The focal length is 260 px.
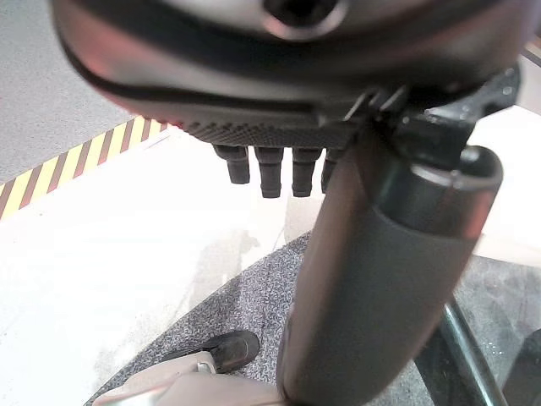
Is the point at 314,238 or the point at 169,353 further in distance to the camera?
the point at 169,353

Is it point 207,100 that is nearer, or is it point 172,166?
point 207,100

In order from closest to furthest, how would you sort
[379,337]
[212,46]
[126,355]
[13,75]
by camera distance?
[212,46] → [379,337] → [126,355] → [13,75]

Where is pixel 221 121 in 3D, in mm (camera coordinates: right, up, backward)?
(-16, 24, -66)

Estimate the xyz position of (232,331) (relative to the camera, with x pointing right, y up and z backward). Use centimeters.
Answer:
(-11.5, -26.6, -57.5)

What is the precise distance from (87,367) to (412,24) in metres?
0.683

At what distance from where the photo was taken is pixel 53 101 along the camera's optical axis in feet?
2.289

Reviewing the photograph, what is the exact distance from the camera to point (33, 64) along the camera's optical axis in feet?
2.378

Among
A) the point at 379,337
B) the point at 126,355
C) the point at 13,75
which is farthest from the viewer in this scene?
the point at 13,75

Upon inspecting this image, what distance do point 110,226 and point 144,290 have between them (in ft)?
0.570

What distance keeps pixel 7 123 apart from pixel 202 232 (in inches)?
22.31

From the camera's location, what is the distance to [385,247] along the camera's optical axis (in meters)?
0.057

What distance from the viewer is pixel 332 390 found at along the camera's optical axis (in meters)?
0.087

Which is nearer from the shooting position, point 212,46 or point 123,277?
point 212,46

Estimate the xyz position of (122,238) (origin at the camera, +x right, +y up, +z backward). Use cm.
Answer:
(-37.4, -5.9, -59.5)

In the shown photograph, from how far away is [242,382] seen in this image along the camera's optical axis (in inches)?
6.97

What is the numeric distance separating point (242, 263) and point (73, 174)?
46.6 cm

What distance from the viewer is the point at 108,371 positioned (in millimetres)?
498

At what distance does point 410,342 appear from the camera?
6.8 centimetres

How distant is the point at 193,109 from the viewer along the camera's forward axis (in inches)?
2.32

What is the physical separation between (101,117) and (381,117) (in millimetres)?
875

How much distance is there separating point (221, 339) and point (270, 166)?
1.671 feet

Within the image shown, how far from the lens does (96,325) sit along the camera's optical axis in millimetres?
520
